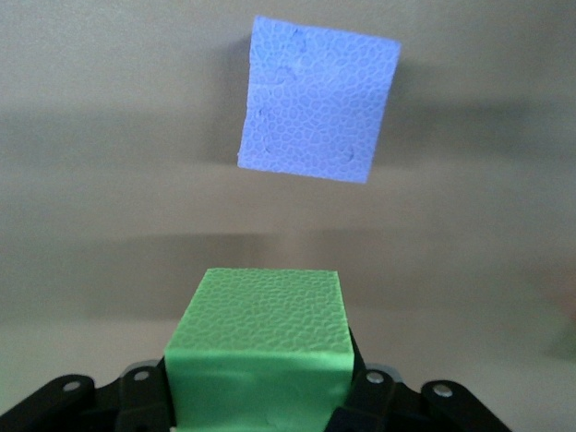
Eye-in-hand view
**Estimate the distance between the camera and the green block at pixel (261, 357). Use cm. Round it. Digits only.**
11

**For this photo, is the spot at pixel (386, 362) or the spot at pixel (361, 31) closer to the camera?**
spot at pixel (361, 31)

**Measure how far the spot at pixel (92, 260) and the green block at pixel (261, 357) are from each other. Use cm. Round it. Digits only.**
18

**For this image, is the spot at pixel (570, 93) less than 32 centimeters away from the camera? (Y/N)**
Y

